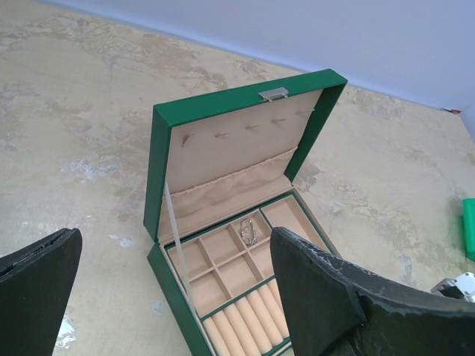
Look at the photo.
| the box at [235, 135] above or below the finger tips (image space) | Above. |
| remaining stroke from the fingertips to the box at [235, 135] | 18.3 centimeters. |
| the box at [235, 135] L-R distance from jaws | Right: 5.5 centimeters. |
